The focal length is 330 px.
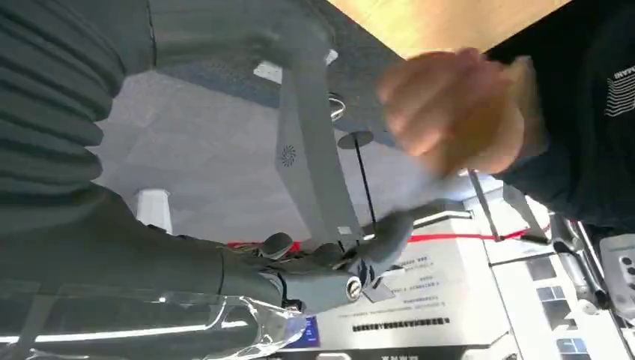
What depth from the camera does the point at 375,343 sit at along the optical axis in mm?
5606

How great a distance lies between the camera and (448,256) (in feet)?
16.645

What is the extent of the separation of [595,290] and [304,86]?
5.343 feet

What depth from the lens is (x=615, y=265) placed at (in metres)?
1.340

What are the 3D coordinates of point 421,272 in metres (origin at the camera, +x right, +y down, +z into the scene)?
(1.699, 1.491, 5.331)

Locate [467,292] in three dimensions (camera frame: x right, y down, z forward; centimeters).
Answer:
(223.3, 164.2, 481.2)

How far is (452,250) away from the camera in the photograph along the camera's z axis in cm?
505.6

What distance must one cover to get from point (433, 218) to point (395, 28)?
5251 millimetres

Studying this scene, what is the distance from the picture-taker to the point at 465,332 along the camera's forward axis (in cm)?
473.3

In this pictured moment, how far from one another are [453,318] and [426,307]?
430 millimetres

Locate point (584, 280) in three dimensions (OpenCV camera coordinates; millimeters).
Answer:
(1260, 467, 1517)

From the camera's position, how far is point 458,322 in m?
4.817

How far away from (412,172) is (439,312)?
8.677ft

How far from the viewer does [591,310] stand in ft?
4.875

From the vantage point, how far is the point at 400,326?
5.380 m

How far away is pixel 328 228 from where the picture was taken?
1.166m
